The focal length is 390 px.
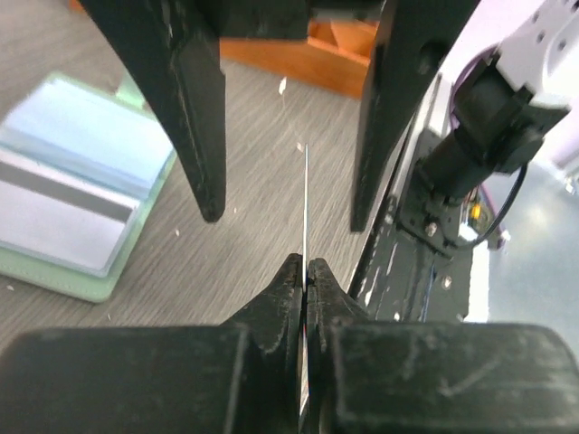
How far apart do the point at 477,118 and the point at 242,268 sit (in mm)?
249

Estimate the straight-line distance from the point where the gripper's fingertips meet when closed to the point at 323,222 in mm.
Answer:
186

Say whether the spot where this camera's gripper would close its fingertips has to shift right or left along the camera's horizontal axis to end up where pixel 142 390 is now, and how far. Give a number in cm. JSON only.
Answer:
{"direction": "left", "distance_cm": 1.7}

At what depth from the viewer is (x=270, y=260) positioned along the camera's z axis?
28.8 centimetres

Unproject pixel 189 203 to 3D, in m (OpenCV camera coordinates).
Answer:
(-0.071, -0.010, 0.286)

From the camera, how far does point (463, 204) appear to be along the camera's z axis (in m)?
0.432

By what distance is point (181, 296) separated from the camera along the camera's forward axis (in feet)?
0.801

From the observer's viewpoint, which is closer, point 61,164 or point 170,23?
point 170,23

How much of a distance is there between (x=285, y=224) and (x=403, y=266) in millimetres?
115

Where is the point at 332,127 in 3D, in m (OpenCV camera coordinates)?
(0.047, -0.096, 0.420)

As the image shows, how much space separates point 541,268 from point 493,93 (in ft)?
0.769

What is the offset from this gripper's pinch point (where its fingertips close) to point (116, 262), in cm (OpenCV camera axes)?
(-10.6, 0.8, 8.3)

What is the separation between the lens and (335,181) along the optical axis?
0.371 metres

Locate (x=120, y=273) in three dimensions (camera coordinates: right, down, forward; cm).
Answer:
(-9.9, 3.3, 23.6)

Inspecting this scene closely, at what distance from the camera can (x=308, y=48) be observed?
40.6 centimetres

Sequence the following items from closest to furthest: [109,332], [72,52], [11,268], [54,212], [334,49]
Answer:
[109,332], [11,268], [54,212], [72,52], [334,49]

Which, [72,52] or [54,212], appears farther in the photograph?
[72,52]

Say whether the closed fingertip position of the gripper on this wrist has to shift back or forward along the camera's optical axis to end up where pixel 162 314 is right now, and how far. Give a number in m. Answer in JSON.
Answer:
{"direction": "forward", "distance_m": 0.084}

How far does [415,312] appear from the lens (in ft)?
1.038

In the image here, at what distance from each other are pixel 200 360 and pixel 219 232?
0.830 feet

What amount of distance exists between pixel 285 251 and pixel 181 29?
7.95 inches

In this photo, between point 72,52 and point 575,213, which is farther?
point 575,213

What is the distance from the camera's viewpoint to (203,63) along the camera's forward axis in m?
0.138

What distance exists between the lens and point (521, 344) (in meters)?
0.032

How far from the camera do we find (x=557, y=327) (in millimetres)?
390

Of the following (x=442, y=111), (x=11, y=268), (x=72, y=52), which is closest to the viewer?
(x=11, y=268)

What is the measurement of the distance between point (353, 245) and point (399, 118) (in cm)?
22.0
